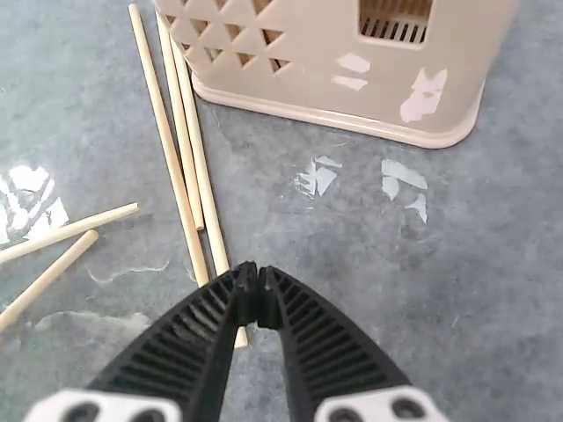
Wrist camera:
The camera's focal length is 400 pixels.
how far away is the spot at pixel column 195, row 244 from the camera in this shot
Reply in plain English.
Depth: 18.0 centimetres.
Tell me the distance from the viewpoint to the spot at pixel column 374, row 117. Reply in plain English.
Roughly 18.4 centimetres from the viewpoint.
Depth to the spot at pixel column 532, row 389, please. Reply in plain English.
The camera is 14.3 centimetres from the spot at pixel column 532, row 389.
